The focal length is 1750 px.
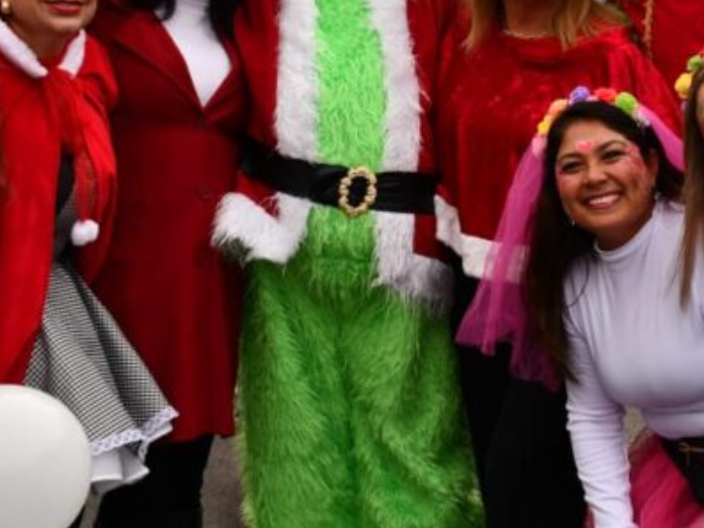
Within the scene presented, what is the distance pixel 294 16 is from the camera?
4218 millimetres

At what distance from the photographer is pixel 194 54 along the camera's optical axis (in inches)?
164

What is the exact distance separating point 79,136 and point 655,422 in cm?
139

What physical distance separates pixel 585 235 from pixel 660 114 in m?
0.41

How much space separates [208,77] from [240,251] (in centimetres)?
42

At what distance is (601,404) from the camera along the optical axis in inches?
149

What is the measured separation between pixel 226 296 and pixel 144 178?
13.2 inches

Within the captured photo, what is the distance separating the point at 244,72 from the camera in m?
4.22

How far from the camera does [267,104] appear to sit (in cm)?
418

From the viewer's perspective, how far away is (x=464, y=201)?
4.14 metres

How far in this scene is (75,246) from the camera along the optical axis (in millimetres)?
3938

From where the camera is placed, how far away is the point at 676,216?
372cm

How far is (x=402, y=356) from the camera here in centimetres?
417

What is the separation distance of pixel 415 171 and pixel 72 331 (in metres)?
0.88

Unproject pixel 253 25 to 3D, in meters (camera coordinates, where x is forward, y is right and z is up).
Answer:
(4.25, -0.24, 0.57)

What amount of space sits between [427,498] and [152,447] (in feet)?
2.17

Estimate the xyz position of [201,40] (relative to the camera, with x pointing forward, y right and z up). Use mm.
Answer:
(4210, -354, 532)

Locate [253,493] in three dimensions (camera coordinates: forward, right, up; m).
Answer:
(4.35, -0.24, -0.56)
